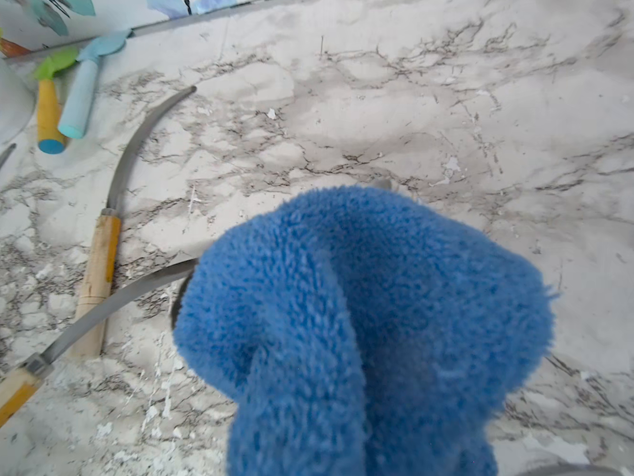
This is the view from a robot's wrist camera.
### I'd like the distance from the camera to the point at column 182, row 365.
10.5 inches.

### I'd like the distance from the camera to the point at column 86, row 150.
14.9 inches.

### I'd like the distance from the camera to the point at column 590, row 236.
8.8 inches.

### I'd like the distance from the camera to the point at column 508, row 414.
8.0 inches.

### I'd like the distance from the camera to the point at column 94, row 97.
16.0 inches.

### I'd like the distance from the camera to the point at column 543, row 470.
7.6 inches.

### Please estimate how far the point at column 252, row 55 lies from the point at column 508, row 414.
15.1 inches.

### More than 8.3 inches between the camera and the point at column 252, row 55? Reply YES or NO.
YES.

